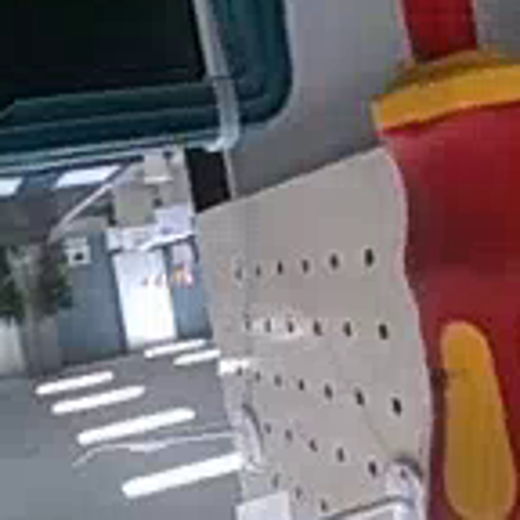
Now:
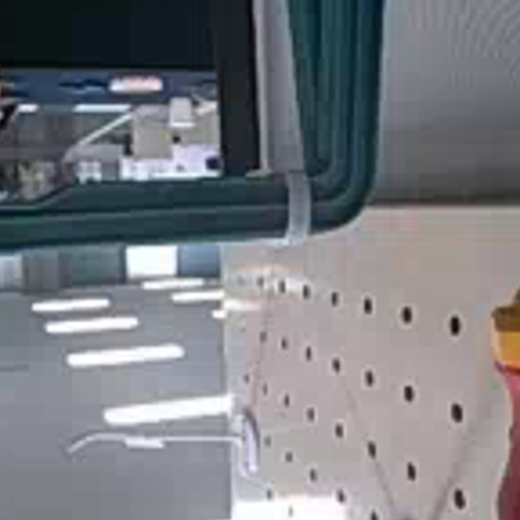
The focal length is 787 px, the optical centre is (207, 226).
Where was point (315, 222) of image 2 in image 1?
[245, 117]
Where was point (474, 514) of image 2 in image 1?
hidden
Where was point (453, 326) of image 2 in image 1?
hidden
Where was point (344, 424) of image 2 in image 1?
[331, 382]
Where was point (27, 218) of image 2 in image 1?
out of view
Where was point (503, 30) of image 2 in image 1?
out of view
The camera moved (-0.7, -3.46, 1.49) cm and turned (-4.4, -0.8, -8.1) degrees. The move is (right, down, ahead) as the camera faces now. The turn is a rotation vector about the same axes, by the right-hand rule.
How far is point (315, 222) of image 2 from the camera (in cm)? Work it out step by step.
Same point in image 1: (245, 117)
Lens distortion: small
Without the rotation = (245, 117) rotated by (4.4, 0.8, 8.1) degrees = (276, 62)
Disparity in y = 62 - 222 = -160 px
Pixels from centre = 62 - 226 = -164 px
Depth = (focal length * move down - pixels from centre * move ahead) / disparity = (787 * (-3.46) - (-164) * 1.49) / (-160) = (-2723.02 - (-244.36)) / (-160) = -2478.66 / (-160) = 15.5 cm
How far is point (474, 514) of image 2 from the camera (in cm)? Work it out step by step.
Same point in image 1: hidden, so can't triangulate
Estimated depth ≈ 25.0 cm
